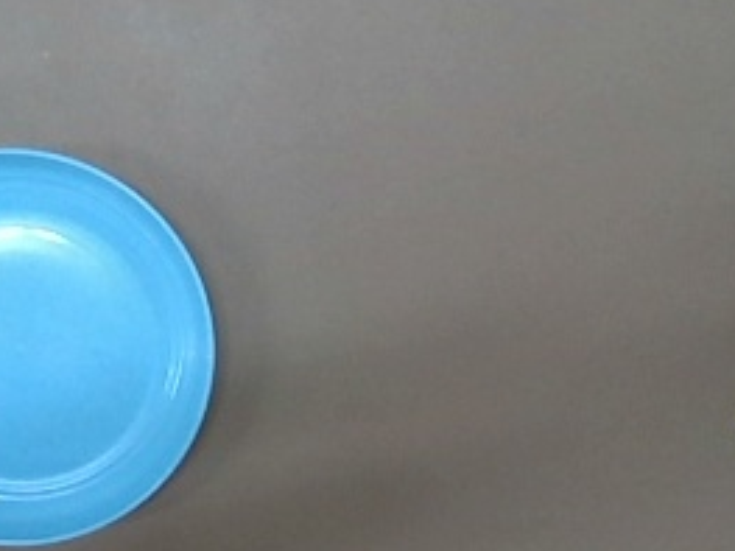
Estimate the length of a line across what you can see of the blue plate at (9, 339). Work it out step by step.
True size ≈ 19.8 cm
Edge pixels: (12, 149), (12, 544)
Size in pixels = 544 − 149 = 395 px
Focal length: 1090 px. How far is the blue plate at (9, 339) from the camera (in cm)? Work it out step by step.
Depth = focal length × true size ÷ size in pixels = 1090 × 19.8 ÷ 395 = 54.6 cm
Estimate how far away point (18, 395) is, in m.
0.554
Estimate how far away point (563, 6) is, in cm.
54.7
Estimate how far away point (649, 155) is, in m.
0.560
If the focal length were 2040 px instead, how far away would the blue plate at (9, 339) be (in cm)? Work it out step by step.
Depth = focal length × true size ÷ size in pixels = 2040 × 19.8 ÷ 395 = 102.3 cm
